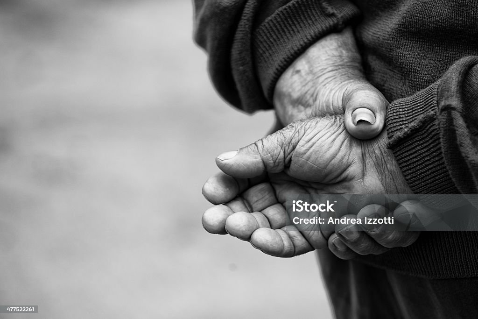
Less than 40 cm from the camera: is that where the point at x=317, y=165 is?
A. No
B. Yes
A
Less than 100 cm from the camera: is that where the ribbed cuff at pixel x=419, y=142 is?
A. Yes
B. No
A
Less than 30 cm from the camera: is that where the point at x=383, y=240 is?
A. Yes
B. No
B
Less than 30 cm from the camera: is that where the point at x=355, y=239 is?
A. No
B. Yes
A
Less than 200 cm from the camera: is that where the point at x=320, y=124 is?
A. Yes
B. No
A
